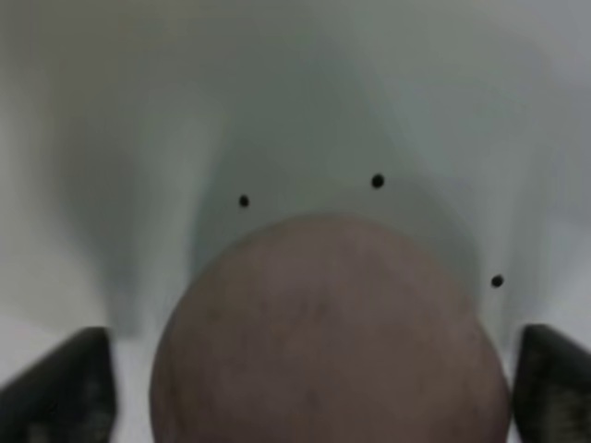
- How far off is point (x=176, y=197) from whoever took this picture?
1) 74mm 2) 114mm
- 2
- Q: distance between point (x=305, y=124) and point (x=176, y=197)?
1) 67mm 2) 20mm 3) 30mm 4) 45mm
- 3
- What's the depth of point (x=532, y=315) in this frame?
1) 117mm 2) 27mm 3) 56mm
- 1
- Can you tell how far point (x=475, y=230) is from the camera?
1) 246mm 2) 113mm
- 2
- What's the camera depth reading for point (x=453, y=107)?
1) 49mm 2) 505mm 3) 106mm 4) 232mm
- 3
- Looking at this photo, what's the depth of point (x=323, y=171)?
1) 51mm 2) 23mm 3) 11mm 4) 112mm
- 4
